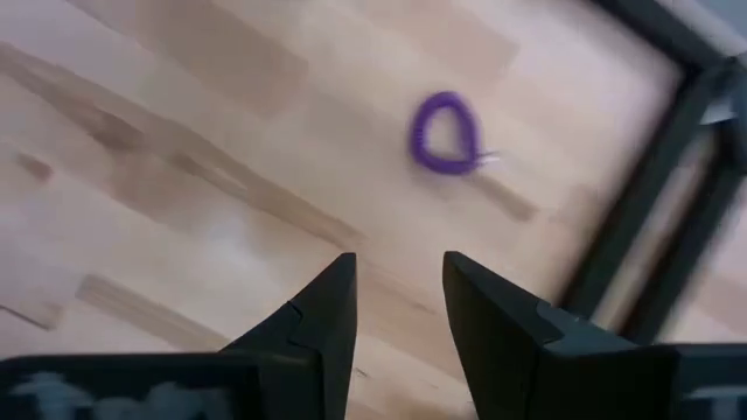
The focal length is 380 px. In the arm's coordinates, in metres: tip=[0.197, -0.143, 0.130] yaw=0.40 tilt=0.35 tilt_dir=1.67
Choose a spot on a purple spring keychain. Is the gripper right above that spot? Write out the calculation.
Purple spring keychain: pixel (449, 167)
Going straight down, the gripper lands at: (364, 228)
Error right in the picture ≈ 0.055 m
Error up in the picture ≈ 0.041 m
Picture right, in the arm's axes = (cos(yaw), sin(yaw)) = (cos(0.40), sin(0.40)) = (0.921, 0.389)
Picture up, in the arm's axes = (-sin(yaw), cos(yaw)) = (-0.389, 0.921)
Move = error right × picture right + error up × picture up = 0.055 × (0.921, 0.389) + 0.041 × (-0.389, 0.921) = (0.035, 0.059) m
Target = tip + move = (0.197, -0.143) + (0.035, 0.059) = (0.232, -0.084) m
Length of the move = √(0.035² + 0.059²) = 0.069 m
Lined up (within 0.02 m)? 0.069 ≥ 0.02, so no
